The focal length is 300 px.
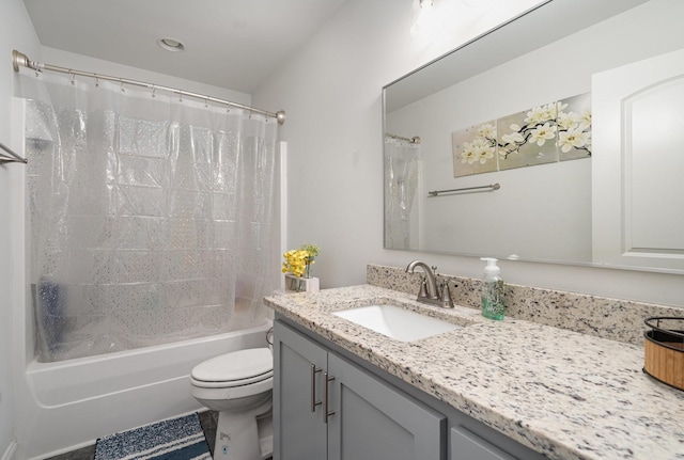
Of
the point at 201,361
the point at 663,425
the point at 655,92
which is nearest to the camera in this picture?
the point at 663,425

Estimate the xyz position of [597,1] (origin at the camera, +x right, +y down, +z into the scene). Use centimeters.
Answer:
(69, -62, 82)

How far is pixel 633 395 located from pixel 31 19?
124 inches

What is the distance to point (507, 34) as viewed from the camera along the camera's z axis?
3.33 ft

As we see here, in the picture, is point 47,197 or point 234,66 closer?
point 47,197

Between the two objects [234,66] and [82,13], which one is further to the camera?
[234,66]

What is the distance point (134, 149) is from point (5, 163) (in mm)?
556

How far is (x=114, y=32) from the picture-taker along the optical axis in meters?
2.01

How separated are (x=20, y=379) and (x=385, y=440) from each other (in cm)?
196

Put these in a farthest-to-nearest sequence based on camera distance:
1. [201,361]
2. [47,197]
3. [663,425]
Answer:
[201,361], [47,197], [663,425]

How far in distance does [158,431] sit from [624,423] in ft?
7.04

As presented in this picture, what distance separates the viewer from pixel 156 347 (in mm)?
1908

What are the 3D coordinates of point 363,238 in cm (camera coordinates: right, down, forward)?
(12, 5, 163)

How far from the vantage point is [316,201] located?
2049mm

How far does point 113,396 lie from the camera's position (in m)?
1.74

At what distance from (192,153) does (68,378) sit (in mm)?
1463

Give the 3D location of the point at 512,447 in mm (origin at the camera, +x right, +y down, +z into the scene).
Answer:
(265, 339, 473)

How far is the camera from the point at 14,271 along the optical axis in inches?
62.5

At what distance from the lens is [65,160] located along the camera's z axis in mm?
1713

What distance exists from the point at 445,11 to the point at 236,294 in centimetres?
206

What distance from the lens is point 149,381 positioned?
6.05 feet

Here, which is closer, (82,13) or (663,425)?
(663,425)

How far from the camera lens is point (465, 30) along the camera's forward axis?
114cm
